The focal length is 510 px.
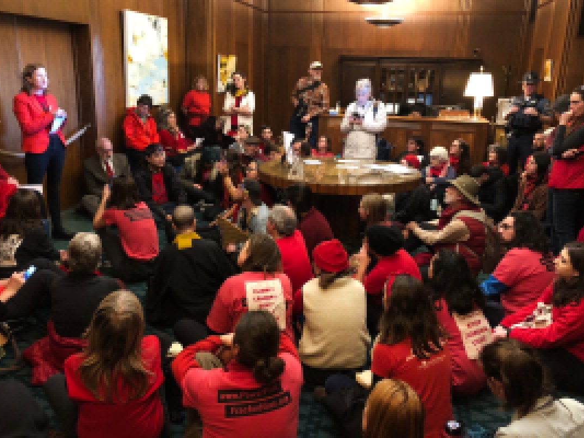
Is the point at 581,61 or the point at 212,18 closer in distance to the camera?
the point at 581,61

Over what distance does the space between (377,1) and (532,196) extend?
10.9ft

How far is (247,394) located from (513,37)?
27.6 feet

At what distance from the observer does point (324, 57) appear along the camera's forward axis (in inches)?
360

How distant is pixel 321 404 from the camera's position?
2.54m

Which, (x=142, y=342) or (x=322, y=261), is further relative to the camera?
(x=322, y=261)

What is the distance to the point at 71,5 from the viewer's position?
17.3ft

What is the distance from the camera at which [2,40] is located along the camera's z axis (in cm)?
472

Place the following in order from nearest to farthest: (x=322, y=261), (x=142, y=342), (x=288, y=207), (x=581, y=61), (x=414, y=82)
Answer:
(x=142, y=342) → (x=322, y=261) → (x=288, y=207) → (x=581, y=61) → (x=414, y=82)

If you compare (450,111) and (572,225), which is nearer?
(572,225)

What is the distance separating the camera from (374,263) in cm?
305

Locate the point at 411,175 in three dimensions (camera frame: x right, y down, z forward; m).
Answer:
(1.10, -0.40, 4.72)

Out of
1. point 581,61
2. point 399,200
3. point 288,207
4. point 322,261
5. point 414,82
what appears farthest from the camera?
point 414,82

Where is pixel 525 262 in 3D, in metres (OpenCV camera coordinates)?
(1.31, 0.24, 2.88)

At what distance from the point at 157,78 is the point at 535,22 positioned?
229 inches

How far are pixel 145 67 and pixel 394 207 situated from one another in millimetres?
3729

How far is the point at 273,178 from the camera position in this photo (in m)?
4.46

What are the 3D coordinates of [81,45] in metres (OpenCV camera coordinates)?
(-2.34, -1.92, 5.65)

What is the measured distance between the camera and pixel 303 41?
9.19 m

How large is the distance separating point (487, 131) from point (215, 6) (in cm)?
432

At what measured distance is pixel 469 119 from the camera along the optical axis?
733 cm

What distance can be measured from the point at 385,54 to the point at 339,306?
737 cm

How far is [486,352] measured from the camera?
5.74ft
